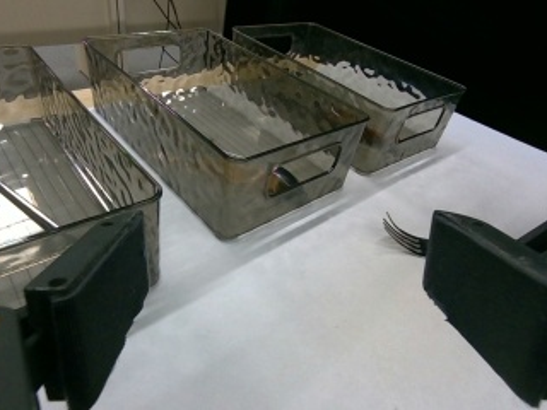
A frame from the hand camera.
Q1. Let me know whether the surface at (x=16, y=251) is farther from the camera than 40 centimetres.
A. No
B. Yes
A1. A. No

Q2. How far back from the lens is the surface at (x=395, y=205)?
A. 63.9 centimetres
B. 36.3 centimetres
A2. B. 36.3 centimetres

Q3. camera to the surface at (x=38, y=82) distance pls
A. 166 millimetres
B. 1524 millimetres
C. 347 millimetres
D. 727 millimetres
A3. C. 347 millimetres

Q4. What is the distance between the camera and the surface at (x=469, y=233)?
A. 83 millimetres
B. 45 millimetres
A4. A. 83 millimetres

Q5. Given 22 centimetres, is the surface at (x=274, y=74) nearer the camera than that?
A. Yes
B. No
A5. B. No

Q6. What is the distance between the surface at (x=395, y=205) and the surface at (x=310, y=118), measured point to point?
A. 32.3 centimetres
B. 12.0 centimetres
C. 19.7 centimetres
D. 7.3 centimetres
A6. B. 12.0 centimetres

